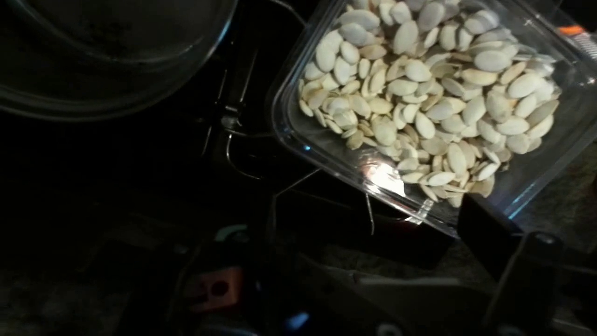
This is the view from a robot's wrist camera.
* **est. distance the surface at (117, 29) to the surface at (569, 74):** 0.292m.
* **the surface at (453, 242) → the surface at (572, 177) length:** 0.146m.
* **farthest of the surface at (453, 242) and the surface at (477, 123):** The surface at (453, 242).
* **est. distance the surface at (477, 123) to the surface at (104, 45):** 0.260m.
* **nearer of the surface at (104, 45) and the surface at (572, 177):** The surface at (104, 45).
